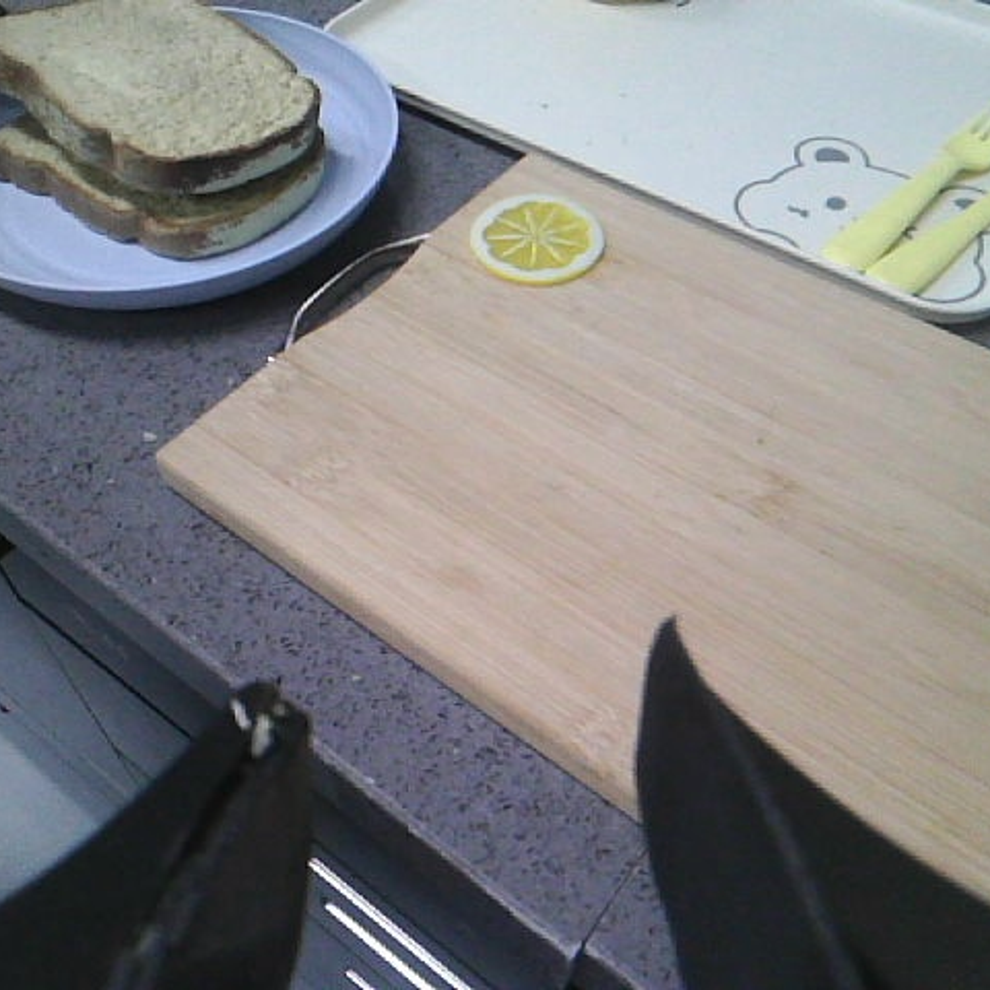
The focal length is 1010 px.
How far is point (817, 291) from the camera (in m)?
0.421
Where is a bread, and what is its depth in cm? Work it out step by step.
Pixel: (161, 93)
Edge pixels: (13, 96), (318, 96)
Size in the image = 318 - 13 = 305 px
Physical size ≈ 13.3 cm
Depth = focal length * physical size / size in the image = 1010 * 13.3 / 305 = 44.0 cm
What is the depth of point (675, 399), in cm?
38.4
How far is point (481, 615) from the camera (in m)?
0.326
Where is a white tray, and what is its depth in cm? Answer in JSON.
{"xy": [764, 114], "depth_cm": 52.9}
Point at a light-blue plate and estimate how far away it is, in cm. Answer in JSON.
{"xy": [3, 232], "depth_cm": 46.7}
